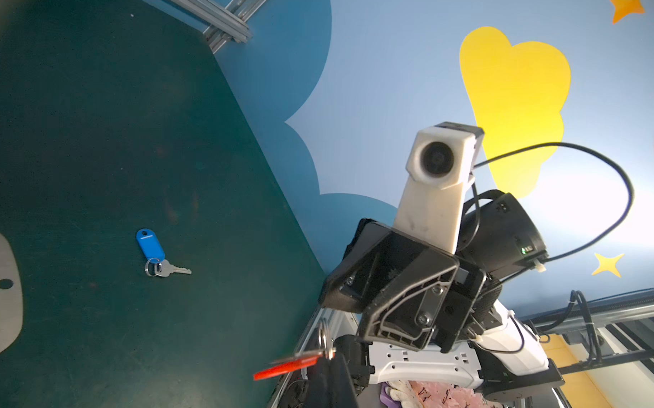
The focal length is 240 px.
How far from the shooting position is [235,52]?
67.0cm

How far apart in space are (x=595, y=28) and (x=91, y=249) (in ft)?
2.812

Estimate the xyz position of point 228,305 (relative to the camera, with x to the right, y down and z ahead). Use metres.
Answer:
(-0.164, 0.159, 0.387)

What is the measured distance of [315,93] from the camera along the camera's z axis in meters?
0.644

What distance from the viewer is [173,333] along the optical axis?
0.988 feet

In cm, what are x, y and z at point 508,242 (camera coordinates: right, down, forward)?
(15.8, 3.2, 20.6)

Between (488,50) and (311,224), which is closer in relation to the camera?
(488,50)

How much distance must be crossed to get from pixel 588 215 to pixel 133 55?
94.5cm

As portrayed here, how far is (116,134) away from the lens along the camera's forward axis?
0.348 metres

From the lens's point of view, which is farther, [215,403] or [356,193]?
[356,193]

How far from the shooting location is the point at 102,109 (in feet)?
1.134

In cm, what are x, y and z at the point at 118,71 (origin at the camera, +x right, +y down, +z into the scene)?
(-31.9, -18.7, 39.1)

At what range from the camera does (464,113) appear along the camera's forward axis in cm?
56.0

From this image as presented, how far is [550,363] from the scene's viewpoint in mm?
344

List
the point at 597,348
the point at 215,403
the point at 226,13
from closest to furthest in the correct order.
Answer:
1. the point at 215,403
2. the point at 597,348
3. the point at 226,13

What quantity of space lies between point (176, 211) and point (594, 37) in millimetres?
794

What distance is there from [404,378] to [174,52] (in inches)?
28.84

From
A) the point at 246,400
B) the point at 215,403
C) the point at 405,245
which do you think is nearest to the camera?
the point at 405,245

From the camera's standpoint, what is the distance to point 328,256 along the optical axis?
2.302 ft

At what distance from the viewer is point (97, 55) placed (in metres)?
0.374

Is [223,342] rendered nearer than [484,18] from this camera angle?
Yes

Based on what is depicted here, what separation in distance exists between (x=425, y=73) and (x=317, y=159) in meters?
0.315

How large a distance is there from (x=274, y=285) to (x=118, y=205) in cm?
29.1
